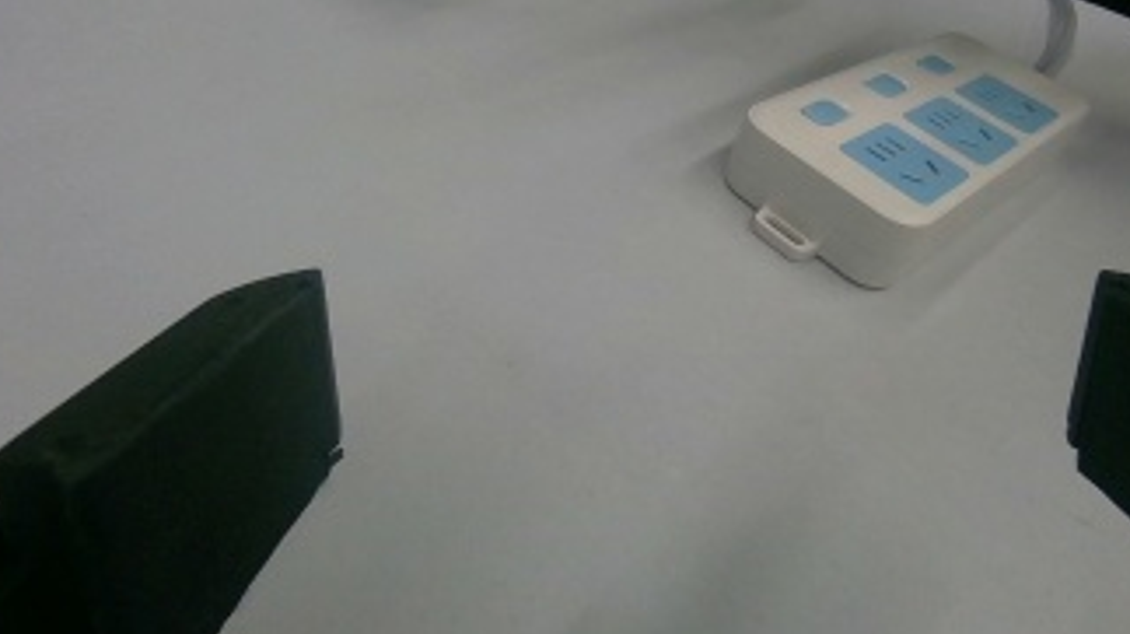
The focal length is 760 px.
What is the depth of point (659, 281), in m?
0.227
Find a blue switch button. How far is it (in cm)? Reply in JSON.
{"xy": [883, 148], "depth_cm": 25.4}
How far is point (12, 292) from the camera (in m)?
0.180
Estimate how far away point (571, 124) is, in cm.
28.0
